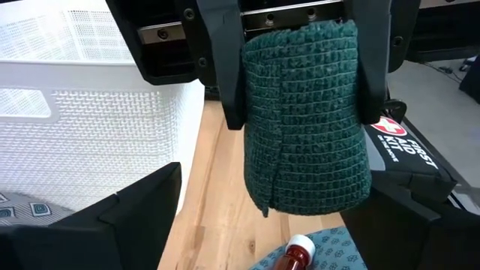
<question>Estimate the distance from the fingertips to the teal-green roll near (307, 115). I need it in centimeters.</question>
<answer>4.3 centimeters</answer>
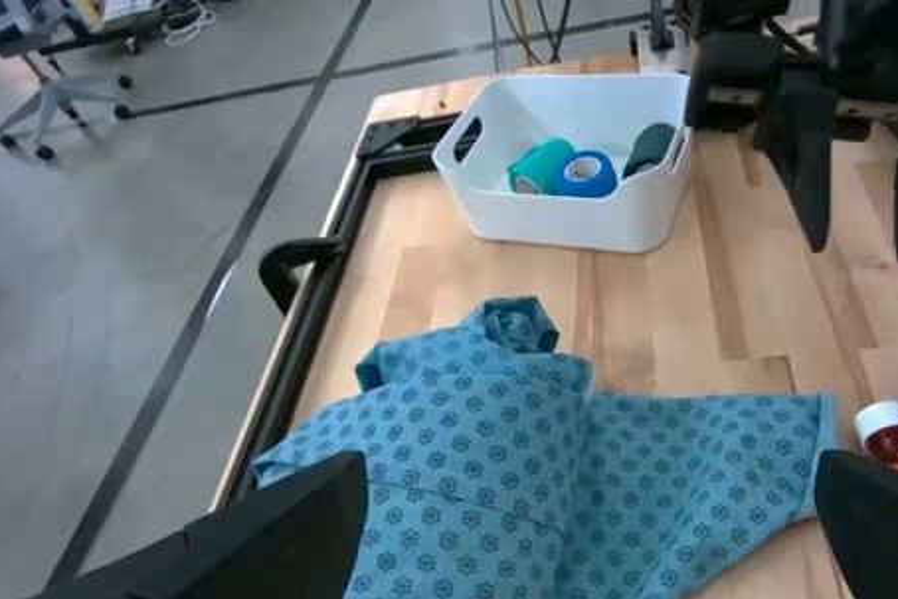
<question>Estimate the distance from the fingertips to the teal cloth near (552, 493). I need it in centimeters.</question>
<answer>23.3 centimeters</answer>
